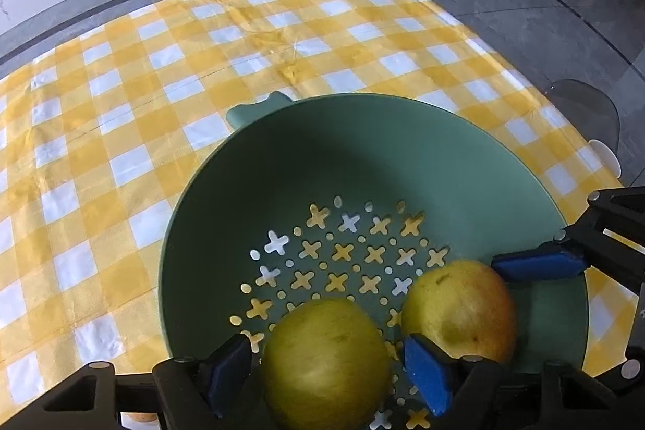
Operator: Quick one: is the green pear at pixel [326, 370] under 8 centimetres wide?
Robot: yep
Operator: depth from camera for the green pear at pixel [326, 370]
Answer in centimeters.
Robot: 14.8 centimetres
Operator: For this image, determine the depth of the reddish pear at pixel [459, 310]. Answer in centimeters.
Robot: 17.8 centimetres
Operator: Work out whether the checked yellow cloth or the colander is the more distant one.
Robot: the checked yellow cloth
